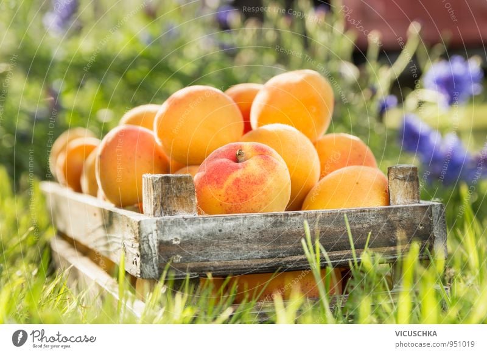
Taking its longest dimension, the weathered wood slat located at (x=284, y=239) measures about 173 mm.
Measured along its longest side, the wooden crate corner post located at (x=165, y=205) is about 72 mm.
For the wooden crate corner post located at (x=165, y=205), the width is 31 mm.
